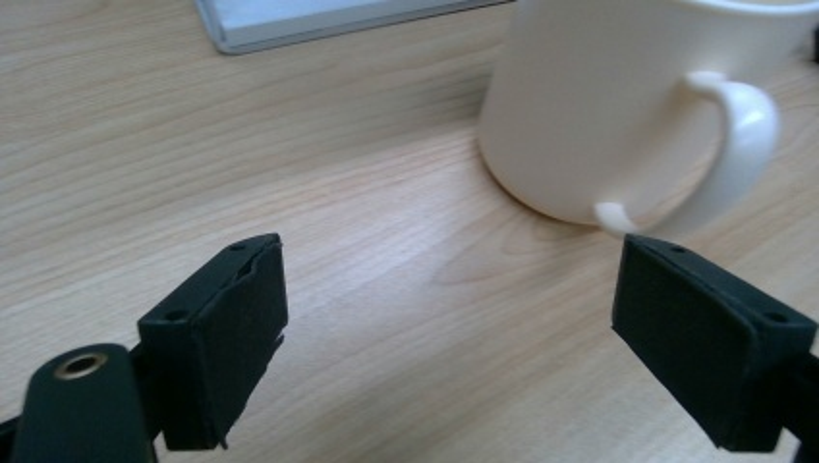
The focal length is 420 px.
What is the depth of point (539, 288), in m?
0.15
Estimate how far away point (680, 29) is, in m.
0.10
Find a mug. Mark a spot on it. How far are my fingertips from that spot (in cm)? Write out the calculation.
Where the fingertips would meet: at (445, 259), depth ~ 11.4 cm
Mug: at (597, 107), depth ~ 12.4 cm
Forward = object depth - fingertip depth = 12.4 - 11.4 = 1.0 cm
Right of the fingertips ~ 4.6 cm
Down from the fingertips ~ -4.5 cm
Total distance = sqrt(forward**2 + right**2 + down**2) = sqrt(1.0**2 + 4.6**2 + (-4.5)**2) = 6.5 cm
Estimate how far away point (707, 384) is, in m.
0.07
